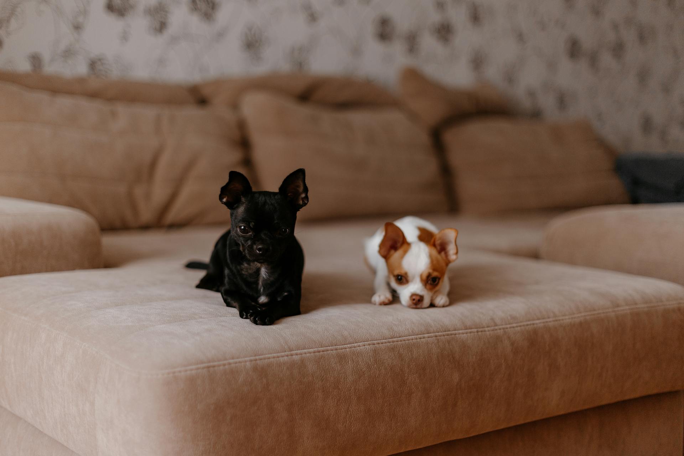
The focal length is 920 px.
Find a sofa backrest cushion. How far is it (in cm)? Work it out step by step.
Location: (343, 157)
Edge pixels: (247, 124), (444, 188)
Size in the image = sqrt((444 - 247)^2 + (188 - 124)^2) = 207 px
Real size ≈ 55.4 cm
Depth = focal length * real size / size in the image = 920 * 55.4 / 207 = 246.2 cm
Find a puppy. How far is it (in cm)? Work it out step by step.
Location: (260, 249)
Edge pixels: (253, 322), (265, 192)
Size in the image = sqrt((265 - 253)^2 + (322 - 192)^2) = 131 px
Real size ≈ 20.9 cm
Depth = focal length * real size / size in the image = 920 * 20.9 / 131 = 146.8 cm
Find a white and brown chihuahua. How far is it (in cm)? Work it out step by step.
Location: (412, 262)
Edge pixels: (404, 217), (419, 308)
Size in the image = sqrt((419 - 404)^2 + (308 - 217)^2) = 92 px
Real size ≈ 15.9 cm
Depth = focal length * real size / size in the image = 920 * 15.9 / 92 = 159.0 cm
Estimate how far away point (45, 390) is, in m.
1.368
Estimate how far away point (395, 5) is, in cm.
304.3
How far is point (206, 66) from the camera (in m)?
2.631
